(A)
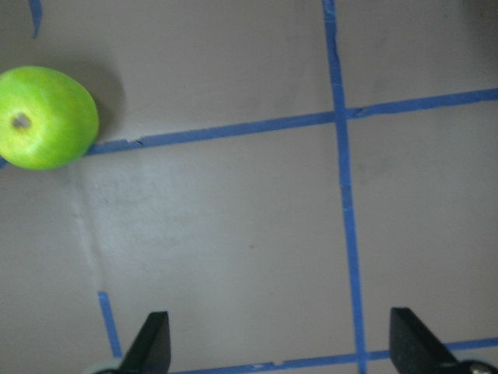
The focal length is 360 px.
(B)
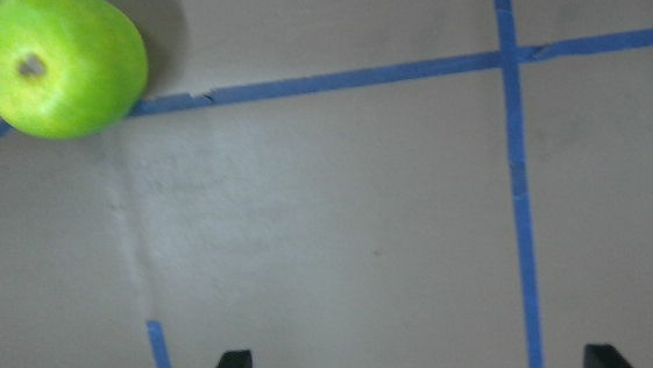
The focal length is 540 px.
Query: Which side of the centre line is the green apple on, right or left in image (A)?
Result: left
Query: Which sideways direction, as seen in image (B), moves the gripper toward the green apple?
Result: left
